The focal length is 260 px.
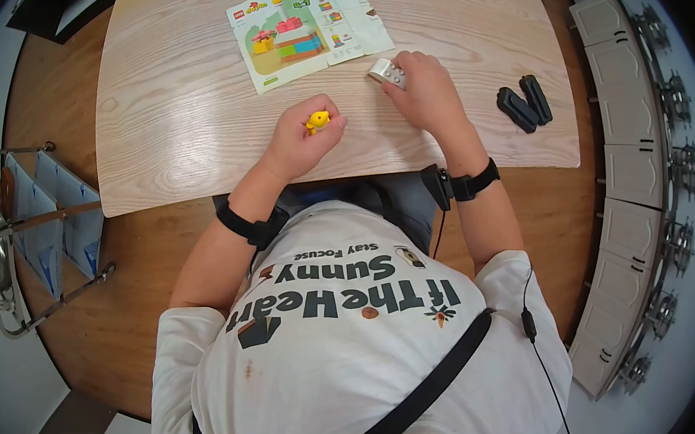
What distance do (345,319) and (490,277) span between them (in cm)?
21.6

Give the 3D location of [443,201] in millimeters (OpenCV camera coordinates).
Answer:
(144, -24, 371)

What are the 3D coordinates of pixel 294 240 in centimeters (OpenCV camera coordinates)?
(-7.0, 3.1, 33.8)

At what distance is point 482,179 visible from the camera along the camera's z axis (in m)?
0.309

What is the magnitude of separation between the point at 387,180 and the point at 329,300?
43.0 cm

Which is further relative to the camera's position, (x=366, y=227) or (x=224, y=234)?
(x=366, y=227)

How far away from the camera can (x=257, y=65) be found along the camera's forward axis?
34.3 cm

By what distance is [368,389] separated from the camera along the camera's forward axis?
0.155m

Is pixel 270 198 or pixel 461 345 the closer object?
pixel 461 345

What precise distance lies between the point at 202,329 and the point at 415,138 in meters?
0.405

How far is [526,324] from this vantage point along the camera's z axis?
0.199m

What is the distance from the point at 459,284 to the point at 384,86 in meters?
0.291

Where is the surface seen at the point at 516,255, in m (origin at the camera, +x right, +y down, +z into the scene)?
(0.239, 0.051, 0.306)

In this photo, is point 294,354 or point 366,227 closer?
point 294,354

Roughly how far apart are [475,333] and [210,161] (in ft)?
1.377

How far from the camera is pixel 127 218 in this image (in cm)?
107.2

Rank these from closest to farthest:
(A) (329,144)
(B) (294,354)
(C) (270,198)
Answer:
1. (B) (294,354)
2. (A) (329,144)
3. (C) (270,198)

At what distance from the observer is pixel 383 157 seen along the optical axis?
39.4cm

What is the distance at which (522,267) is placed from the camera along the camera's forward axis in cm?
29.0

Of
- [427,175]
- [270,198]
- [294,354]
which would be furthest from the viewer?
[427,175]

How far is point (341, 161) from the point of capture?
0.390 m

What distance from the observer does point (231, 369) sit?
0.553 feet

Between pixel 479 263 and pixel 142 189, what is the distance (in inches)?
23.23
